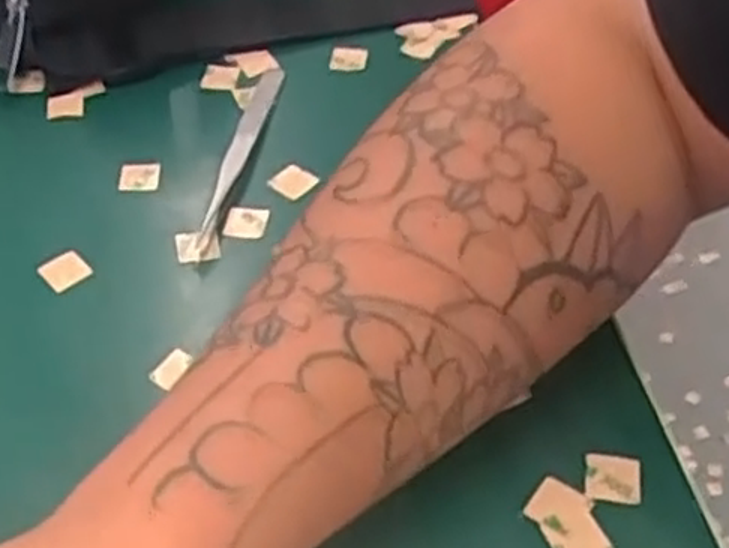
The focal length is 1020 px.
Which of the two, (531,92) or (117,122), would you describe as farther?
(117,122)

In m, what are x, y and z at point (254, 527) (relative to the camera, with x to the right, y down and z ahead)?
(-0.026, 0.059, 0.234)

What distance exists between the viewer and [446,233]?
0.28 m

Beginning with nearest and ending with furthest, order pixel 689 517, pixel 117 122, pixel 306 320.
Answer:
1. pixel 306 320
2. pixel 689 517
3. pixel 117 122

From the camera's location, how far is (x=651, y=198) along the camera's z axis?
0.31m

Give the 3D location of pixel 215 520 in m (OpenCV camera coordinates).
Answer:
(-0.034, 0.056, 0.228)

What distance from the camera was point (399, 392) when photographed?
26.3cm

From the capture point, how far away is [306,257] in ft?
0.93

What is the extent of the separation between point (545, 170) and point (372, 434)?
0.303 feet

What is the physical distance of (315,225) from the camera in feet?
0.96

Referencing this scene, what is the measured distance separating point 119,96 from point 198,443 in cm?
24.5

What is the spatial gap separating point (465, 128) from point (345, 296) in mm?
66

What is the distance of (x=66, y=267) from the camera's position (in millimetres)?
365

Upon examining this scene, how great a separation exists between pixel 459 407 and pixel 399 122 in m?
0.09

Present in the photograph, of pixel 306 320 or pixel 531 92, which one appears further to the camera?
pixel 531 92

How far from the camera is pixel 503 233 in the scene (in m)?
0.28

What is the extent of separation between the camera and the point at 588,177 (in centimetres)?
29.7

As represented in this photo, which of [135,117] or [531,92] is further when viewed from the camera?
[135,117]

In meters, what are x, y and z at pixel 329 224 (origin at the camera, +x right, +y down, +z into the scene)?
(-0.010, -0.014, 0.290)

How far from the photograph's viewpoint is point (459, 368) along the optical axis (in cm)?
27.3

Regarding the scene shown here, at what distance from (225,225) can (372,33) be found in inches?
5.32

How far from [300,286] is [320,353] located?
0.93 inches

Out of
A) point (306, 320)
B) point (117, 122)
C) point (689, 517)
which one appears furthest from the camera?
point (117, 122)
